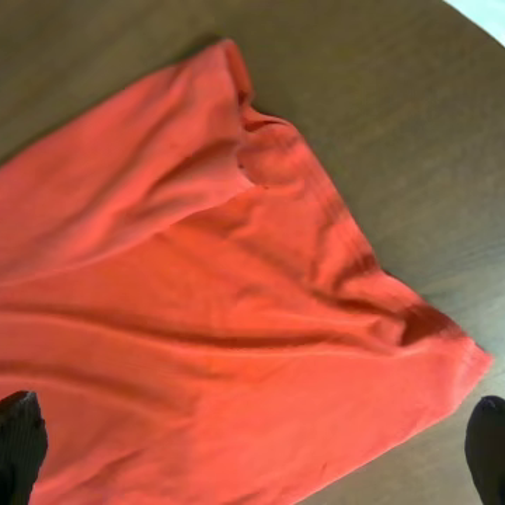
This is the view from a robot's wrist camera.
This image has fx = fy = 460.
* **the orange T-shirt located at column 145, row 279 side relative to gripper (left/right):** left
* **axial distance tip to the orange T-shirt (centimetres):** 27.6
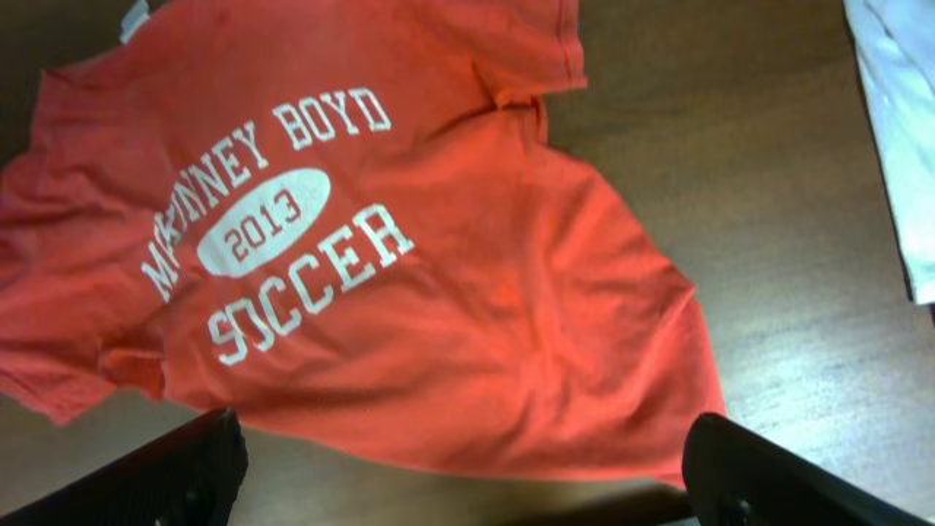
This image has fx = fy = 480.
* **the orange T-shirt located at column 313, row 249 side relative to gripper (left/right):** left
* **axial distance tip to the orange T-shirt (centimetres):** 31.8
